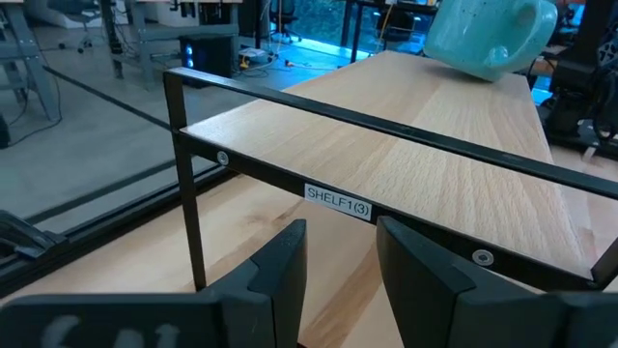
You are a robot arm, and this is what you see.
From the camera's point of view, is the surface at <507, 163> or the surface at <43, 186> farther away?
It's the surface at <43, 186>.

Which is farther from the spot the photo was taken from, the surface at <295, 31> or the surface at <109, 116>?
It would be the surface at <295, 31>.

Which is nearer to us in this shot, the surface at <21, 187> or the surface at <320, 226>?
The surface at <320, 226> is in front.

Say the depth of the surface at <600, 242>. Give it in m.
Around 0.37 meters.

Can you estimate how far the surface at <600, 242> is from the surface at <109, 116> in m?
~2.83 meters

